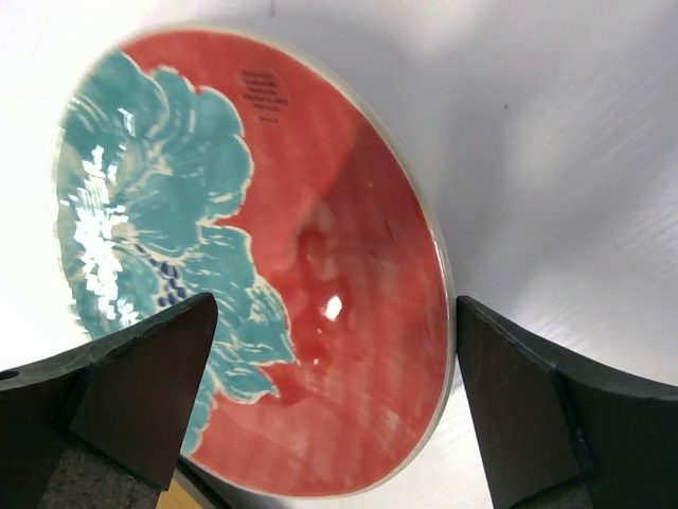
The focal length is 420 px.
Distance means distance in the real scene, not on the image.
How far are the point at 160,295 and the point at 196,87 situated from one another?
4.47 inches

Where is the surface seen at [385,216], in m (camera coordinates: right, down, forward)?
(0.013, -0.012, 0.146)

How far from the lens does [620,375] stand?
0.078 meters

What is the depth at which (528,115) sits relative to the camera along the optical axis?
0.150 meters

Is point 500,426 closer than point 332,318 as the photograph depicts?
Yes

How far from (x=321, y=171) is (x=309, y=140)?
12mm

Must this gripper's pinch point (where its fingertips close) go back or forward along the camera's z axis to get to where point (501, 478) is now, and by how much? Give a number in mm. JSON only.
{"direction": "back", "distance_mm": 48}

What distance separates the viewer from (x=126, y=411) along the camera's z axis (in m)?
0.092

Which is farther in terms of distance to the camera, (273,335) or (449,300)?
(273,335)

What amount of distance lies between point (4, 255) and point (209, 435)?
0.225 m

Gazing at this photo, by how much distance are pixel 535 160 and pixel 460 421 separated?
124 millimetres

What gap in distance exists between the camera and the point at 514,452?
0.093 m

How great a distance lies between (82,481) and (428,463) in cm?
17.5

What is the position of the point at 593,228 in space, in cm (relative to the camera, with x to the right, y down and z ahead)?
(9.0, -0.8, 15.2)

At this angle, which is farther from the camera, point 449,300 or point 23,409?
point 449,300

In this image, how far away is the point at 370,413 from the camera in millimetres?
176

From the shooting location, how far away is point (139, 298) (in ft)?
0.744

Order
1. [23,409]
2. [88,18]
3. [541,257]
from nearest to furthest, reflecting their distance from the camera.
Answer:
1. [23,409]
2. [541,257]
3. [88,18]

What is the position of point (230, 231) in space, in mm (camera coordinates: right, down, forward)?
(-54, -9, 192)

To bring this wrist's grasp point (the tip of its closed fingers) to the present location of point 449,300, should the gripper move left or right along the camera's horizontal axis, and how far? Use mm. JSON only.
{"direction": "right", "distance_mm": 40}

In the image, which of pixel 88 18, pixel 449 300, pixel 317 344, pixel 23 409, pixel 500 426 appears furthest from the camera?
pixel 88 18

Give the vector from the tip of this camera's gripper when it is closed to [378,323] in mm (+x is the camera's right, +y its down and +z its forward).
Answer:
(18, 9, 14)

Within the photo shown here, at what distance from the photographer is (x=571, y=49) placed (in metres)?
0.139

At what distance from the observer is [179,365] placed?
11.9cm

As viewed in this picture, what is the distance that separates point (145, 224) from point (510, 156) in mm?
174

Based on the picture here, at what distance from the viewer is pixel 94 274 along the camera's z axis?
0.745 feet

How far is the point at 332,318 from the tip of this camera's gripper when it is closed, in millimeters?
32
